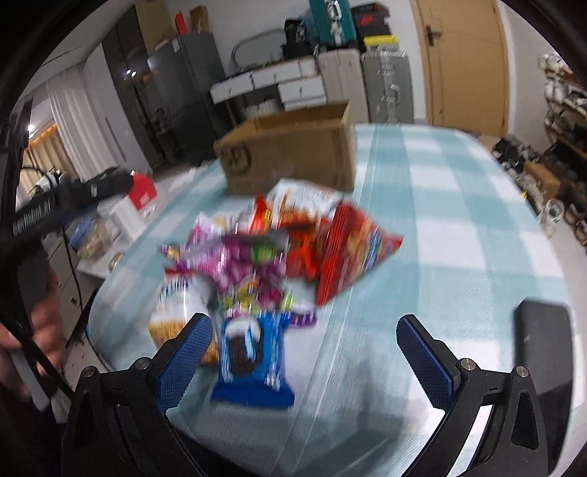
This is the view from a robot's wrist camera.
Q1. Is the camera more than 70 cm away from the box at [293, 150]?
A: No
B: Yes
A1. A: No

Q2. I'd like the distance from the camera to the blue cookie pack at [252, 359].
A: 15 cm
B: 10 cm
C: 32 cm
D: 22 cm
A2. A: 15 cm

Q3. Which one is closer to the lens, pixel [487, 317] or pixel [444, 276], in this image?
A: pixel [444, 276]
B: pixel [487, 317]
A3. B: pixel [487, 317]

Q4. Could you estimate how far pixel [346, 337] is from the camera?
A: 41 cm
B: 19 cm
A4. B: 19 cm

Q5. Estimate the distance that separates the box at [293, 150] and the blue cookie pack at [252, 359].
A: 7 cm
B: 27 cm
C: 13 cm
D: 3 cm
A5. B: 27 cm

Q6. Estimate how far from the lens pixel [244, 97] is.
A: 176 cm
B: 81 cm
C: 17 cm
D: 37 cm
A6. A: 176 cm

